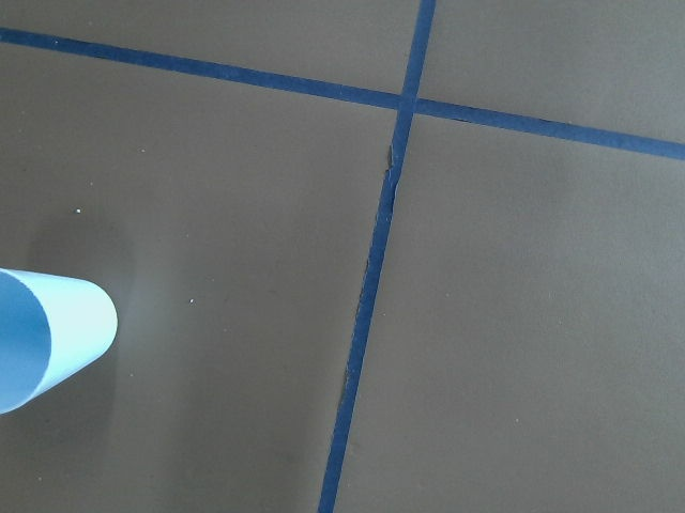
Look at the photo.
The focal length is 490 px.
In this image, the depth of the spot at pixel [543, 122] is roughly 317mm.
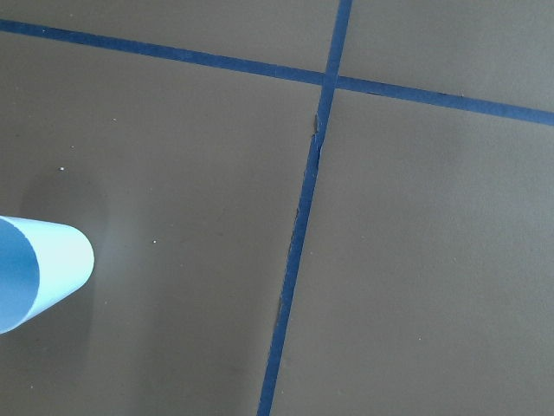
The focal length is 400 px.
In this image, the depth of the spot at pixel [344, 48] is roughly 319mm.
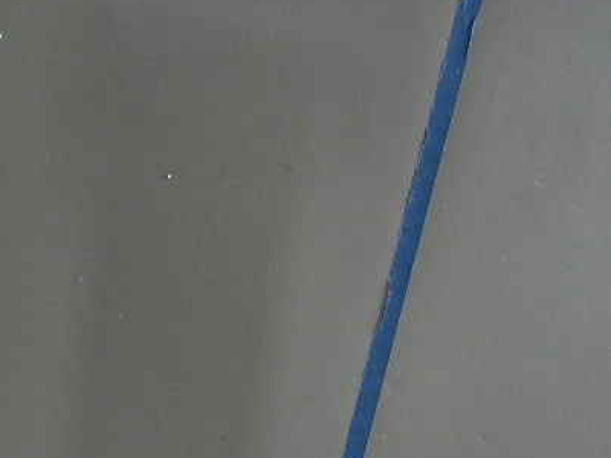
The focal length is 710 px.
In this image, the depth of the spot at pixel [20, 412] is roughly 360mm.
